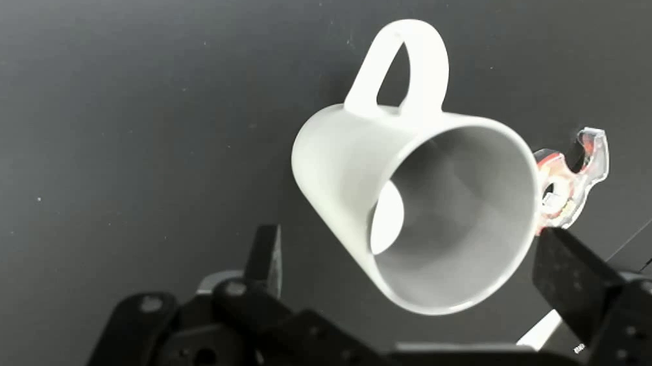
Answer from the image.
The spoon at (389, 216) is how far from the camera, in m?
0.287
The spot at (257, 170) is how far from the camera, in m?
0.293
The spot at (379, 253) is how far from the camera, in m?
0.263
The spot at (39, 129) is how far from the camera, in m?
0.247
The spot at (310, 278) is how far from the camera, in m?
0.328
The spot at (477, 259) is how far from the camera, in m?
0.226
